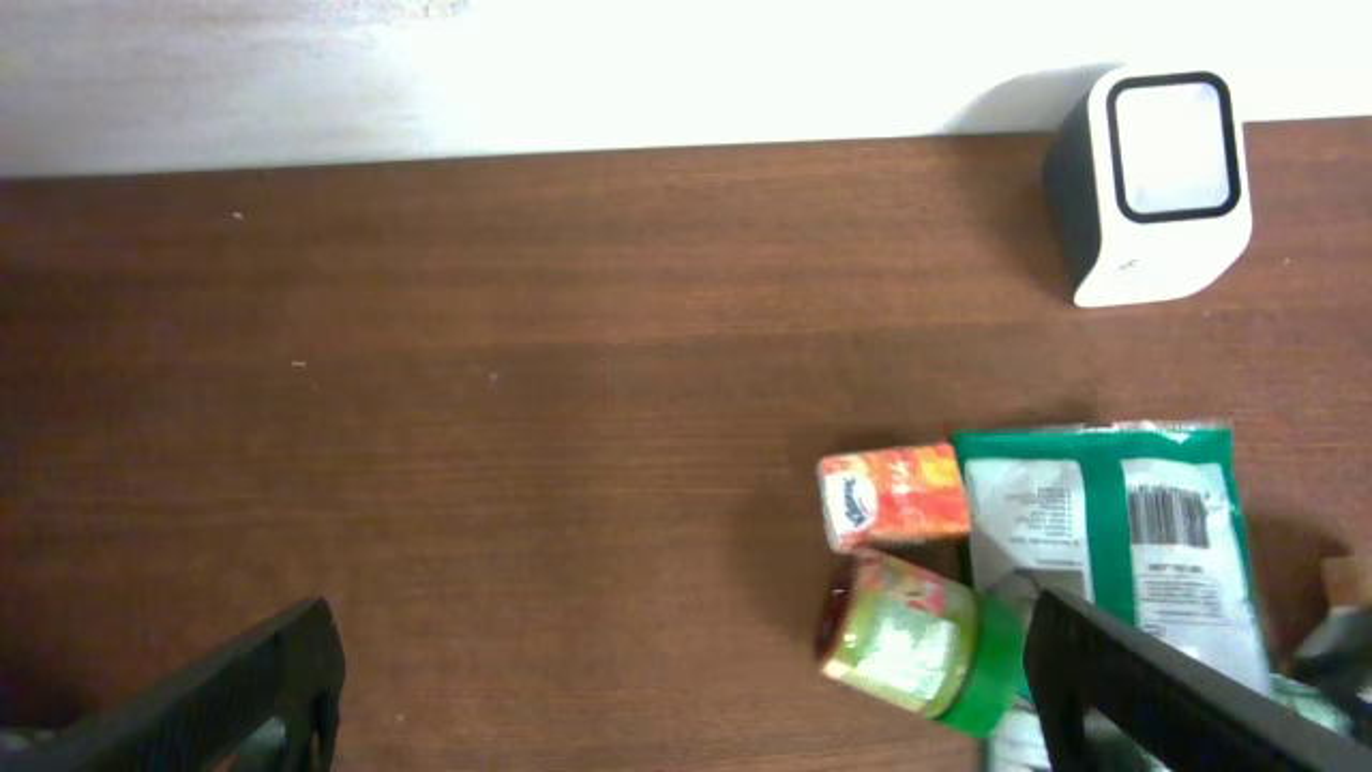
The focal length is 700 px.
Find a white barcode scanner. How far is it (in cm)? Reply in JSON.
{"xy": [1145, 170], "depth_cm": 39.8}
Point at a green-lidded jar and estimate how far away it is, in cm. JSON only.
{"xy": [922, 640], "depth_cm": 32.1}
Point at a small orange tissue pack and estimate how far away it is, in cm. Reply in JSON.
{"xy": [892, 494], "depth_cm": 35.0}
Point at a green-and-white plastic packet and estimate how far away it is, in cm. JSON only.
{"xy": [1107, 513], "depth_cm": 36.2}
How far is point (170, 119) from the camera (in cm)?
45.0
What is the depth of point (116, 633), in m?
0.388
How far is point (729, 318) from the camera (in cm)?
45.1
